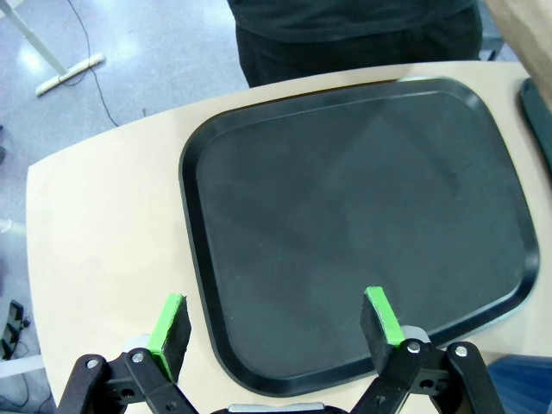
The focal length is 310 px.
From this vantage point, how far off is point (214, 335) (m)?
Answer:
0.241 m
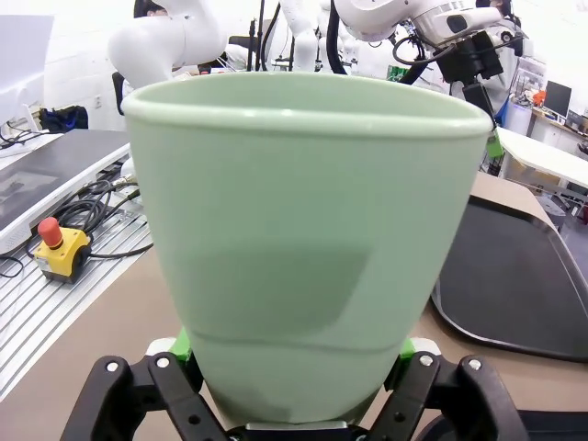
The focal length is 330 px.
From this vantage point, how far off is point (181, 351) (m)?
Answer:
0.106 m
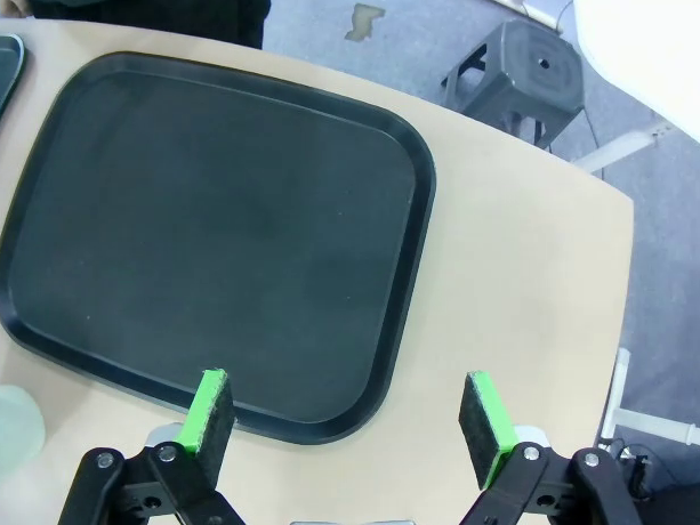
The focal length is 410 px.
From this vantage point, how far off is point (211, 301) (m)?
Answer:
0.296 m
